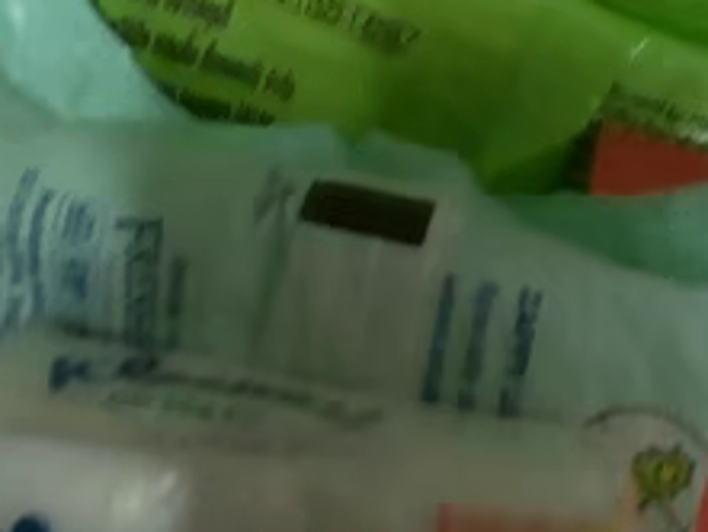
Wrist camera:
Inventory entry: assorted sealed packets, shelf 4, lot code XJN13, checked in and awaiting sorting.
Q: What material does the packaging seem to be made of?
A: Thin, flexible plastic
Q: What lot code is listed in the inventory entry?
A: XJN13
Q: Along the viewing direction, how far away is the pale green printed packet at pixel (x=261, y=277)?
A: 8.2 cm
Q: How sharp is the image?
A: Blurry and out of focus
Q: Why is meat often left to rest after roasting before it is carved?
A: Resting helps the meat hold on to its juices when it is cut.
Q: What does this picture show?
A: It is a blurry close-up of printed plastic packaging, with a bright green package at the top and a pale, greenish one with dark print below it.
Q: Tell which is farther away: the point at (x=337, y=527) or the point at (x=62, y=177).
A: the point at (x=62, y=177)
